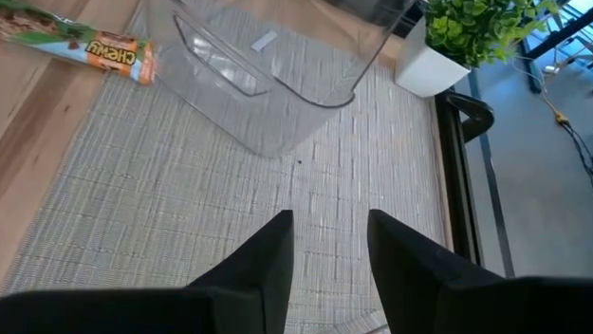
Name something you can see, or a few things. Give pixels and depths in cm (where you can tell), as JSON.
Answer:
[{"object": "grey mat", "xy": [230, 215], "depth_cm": 25.4}, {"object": "clear tub", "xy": [258, 83]}]

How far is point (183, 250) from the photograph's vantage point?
23.0cm

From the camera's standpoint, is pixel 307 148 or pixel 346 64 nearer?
pixel 307 148

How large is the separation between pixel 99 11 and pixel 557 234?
2.482 meters

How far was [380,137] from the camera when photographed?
1.183 feet

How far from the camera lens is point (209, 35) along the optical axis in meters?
0.193

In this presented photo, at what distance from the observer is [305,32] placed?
38.1cm

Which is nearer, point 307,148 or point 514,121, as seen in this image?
point 307,148

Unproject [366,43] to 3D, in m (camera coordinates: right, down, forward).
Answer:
(0.097, -0.170, 0.421)

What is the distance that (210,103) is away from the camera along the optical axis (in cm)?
25.5

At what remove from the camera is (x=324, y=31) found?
0.396 m

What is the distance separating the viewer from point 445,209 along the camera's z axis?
356 mm

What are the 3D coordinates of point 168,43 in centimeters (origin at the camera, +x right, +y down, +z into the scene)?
(-9.3, -9.0, 22.2)

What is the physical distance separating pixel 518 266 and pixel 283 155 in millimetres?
1915

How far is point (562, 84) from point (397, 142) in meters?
3.305

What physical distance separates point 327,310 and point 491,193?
6.263ft

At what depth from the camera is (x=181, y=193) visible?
0.245m

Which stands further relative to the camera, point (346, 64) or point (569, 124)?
point (569, 124)
